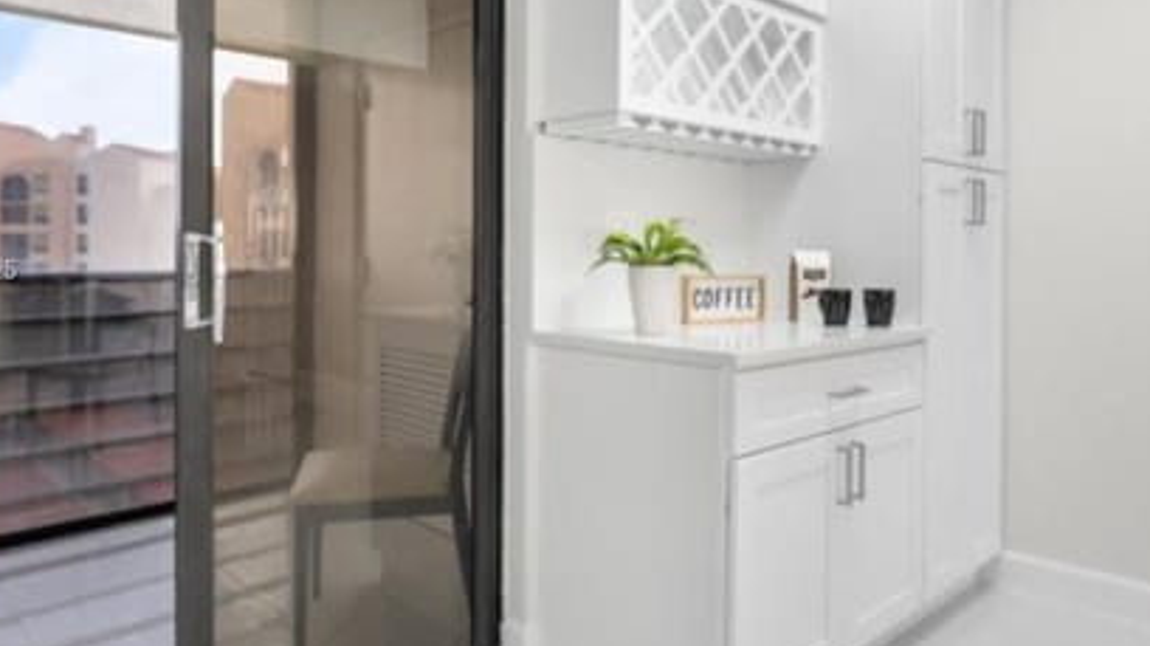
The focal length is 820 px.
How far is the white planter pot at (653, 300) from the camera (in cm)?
217.0
